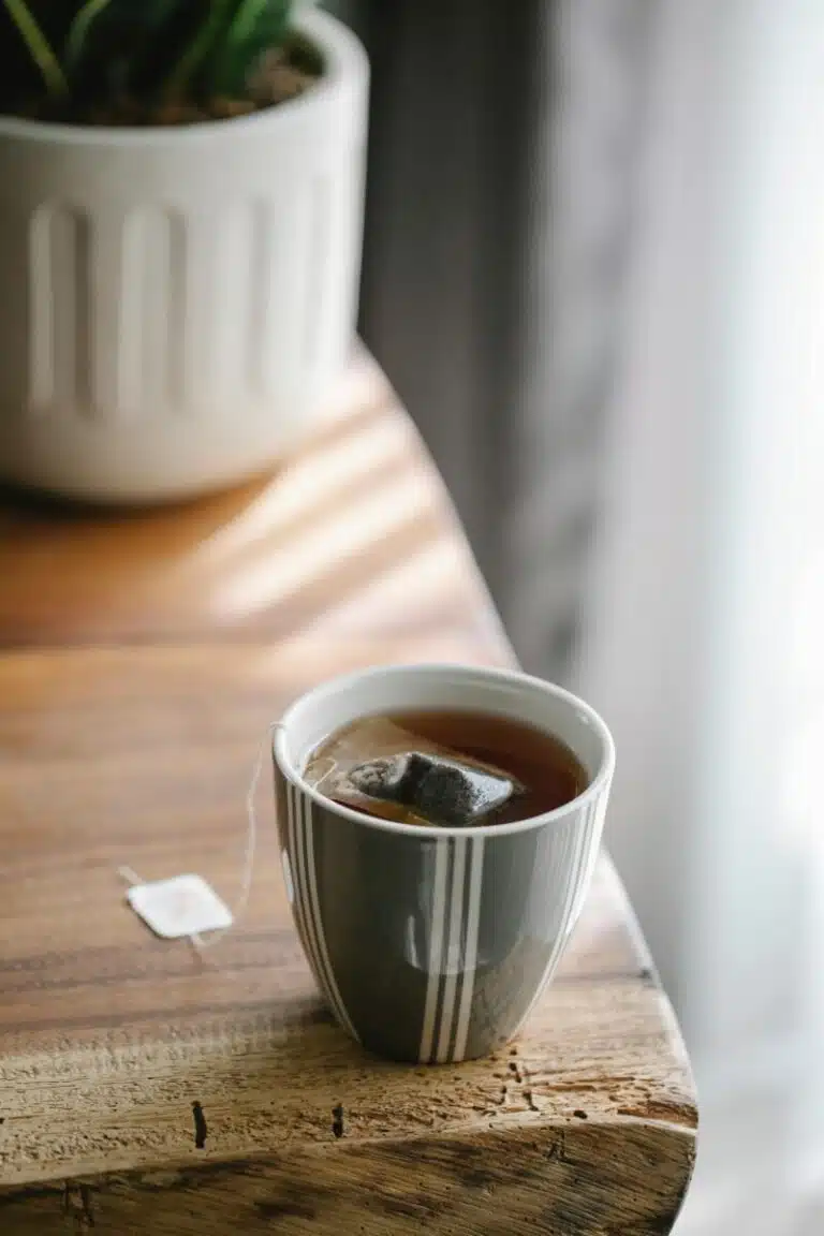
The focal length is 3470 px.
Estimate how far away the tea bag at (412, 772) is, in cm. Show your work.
Opposite edges: (325, 742), (486, 819)
Actual size ≈ 4.5 cm
Apparent size = √((486 - 325)² + (819 - 742)²) = 178 px
Distance = focal length × actual size / apparent size = 3470 × 4.5 / 178 = 87.7 cm
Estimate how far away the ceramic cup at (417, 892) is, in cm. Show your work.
Opposite edges: (442, 664), (442, 1063)
Actual size ≈ 9.9 cm
Apparent size = 1063 - 664 = 399 px
Distance = focal length × actual size / apparent size = 3470 × 9.9 / 399 = 86.1 cm
